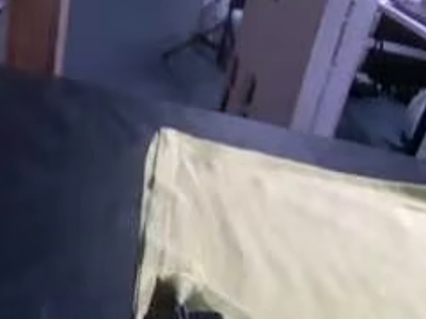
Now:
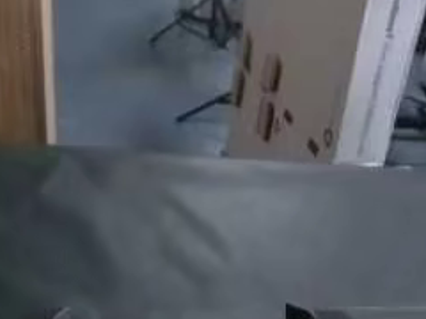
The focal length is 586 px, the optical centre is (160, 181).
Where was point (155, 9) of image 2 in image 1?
[172, 28]
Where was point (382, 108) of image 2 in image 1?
[323, 125]
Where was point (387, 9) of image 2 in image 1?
[332, 44]
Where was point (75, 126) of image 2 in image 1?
hidden
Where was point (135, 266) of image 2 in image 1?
[78, 132]
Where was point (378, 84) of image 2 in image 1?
[321, 103]
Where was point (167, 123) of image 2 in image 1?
hidden
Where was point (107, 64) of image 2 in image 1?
[118, 70]
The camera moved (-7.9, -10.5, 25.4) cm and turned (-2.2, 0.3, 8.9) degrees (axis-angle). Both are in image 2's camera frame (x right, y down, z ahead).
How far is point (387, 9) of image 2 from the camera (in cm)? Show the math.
In image 1: (332, 44)
Lens distortion: small
Corrected for the turn = (332, 44) rotated by (2.2, -0.3, -8.9) degrees = (305, -5)
Shift in x = 305 - 387 = -82 px
Pixels from centre = 305 - 160 = 145 px
Depth = (focal length × move right - pixels from centre × move ahead) / shift = (586 × (-7.9) - 145 × 25.4) / (-82) = (-4629.4 - 3683) / (-82) = -8312.4 / (-82) = 101.4 cm
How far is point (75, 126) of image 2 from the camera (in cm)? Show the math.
In image 1: hidden, so can't triangulate
Depth by eye ≈ 232.5 cm
